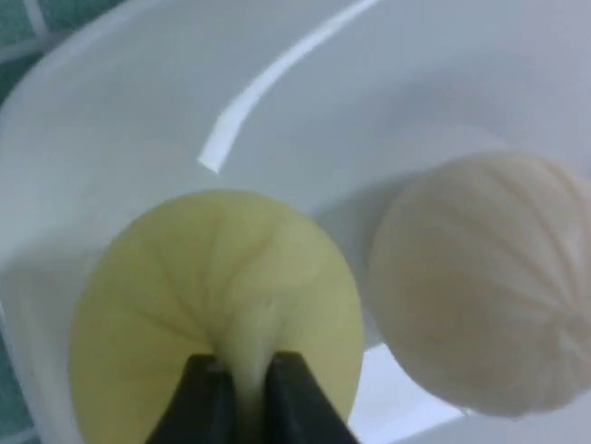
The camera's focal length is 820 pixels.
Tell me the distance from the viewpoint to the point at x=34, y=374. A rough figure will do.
Looks like 169 mm.
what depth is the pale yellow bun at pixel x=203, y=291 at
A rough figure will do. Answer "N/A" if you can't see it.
130 mm or so.
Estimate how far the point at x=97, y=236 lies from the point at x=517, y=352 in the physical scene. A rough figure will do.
Close to 81 mm.
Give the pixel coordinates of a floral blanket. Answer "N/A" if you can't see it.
N/A
